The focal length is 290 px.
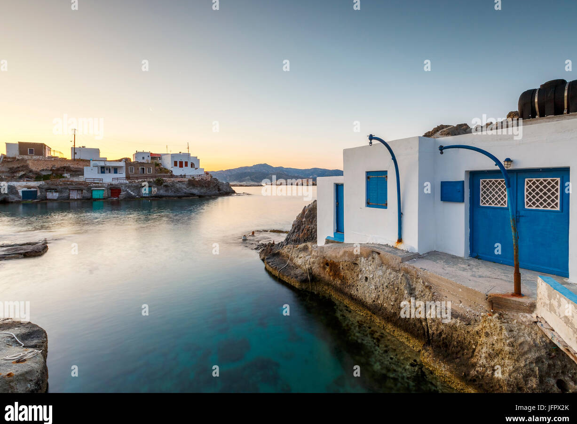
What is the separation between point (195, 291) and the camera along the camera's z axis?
13468mm

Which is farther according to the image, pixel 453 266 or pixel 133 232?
pixel 133 232

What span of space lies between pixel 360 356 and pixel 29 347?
857 centimetres

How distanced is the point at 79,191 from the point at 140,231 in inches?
1705

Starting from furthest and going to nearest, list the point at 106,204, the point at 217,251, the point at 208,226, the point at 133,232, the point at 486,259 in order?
the point at 106,204 > the point at 208,226 > the point at 133,232 > the point at 217,251 > the point at 486,259

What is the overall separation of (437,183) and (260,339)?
23.8 feet

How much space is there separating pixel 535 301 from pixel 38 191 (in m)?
75.9

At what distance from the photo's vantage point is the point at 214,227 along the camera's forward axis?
34.6 m

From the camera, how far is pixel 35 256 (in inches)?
749

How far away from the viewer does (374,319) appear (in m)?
9.18

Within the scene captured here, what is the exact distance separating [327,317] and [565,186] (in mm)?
7295

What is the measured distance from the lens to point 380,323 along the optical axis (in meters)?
8.85

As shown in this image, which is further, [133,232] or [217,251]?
[133,232]

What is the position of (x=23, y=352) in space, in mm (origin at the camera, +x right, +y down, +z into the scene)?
(-6260, 3331, 6916)

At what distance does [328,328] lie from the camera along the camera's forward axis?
9.27m

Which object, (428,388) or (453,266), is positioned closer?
(428,388)

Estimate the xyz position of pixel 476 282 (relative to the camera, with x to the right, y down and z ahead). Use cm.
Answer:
(423, 159, 664)

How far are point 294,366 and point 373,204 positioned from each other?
6.01m

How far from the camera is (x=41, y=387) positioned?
248 inches

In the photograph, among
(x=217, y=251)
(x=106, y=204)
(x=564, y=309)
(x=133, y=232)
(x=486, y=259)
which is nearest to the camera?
(x=564, y=309)

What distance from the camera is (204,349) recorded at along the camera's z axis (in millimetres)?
8379

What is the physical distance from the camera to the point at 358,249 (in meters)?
10.0

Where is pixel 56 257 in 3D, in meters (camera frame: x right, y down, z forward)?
(-15.20, 3.01, 19.15)
